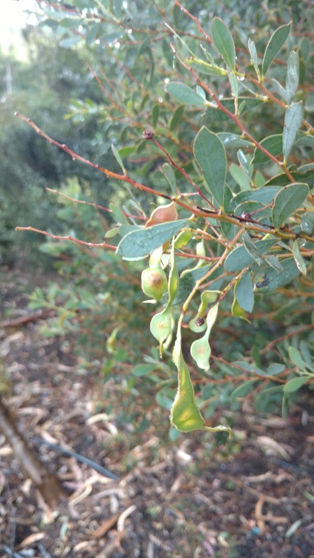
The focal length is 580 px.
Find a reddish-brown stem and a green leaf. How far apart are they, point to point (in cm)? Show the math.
Reddish-brown stem: at (91, 163), depth ≈ 24.7 cm
Green leaf: at (211, 162), depth ≈ 22.1 cm
Offset across the image ≈ 4.9 cm
Depth offset = 24.7 − 22.1 = 2.6 cm
Straight-line distance = √(offset across the image² + depth offset²) = √(4.9² + 2.6²) = 5.5 cm
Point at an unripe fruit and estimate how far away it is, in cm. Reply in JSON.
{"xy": [154, 282], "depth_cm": 21.0}
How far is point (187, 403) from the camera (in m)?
0.198
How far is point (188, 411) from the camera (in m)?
0.198
